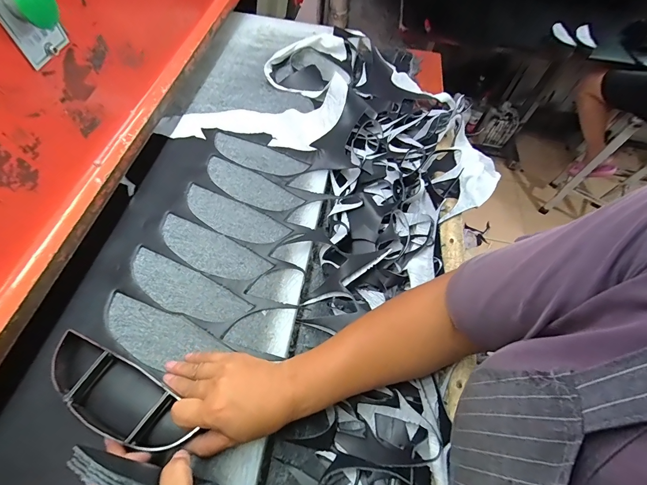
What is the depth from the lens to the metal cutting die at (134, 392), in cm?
33.3
